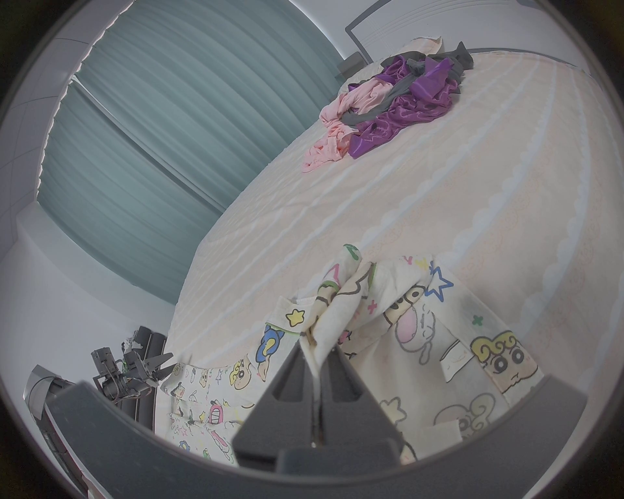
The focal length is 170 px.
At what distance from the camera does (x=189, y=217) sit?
139.6 centimetres

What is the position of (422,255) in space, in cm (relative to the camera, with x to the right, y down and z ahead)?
(9.3, 0.5, 12.6)

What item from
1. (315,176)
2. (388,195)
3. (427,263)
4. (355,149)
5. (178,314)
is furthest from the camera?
(178,314)

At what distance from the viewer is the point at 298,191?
15.25 inches

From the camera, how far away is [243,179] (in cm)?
135.5

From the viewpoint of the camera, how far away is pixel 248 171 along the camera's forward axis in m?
1.32

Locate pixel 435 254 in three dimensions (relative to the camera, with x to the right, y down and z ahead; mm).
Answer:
(105, 4, 125)

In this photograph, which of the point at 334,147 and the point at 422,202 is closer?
the point at 422,202

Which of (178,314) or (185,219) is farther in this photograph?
(185,219)

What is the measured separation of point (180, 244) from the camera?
1514 millimetres

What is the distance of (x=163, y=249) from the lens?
4.838 feet

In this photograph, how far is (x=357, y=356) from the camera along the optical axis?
114 mm

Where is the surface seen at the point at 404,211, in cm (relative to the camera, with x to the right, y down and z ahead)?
(10.2, -4.3, 16.8)

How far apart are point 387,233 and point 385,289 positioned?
0.257ft

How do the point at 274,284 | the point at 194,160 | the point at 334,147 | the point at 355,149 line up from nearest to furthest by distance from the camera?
1. the point at 274,284
2. the point at 355,149
3. the point at 334,147
4. the point at 194,160

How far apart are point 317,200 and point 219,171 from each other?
4.472 ft

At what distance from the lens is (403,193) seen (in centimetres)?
18.2

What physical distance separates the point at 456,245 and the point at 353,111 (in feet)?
1.39

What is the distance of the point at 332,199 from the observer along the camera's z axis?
0.895 ft

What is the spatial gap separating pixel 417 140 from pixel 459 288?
244mm

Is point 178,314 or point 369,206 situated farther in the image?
point 178,314

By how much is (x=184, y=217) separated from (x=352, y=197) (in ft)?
5.72

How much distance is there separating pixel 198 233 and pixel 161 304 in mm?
1307
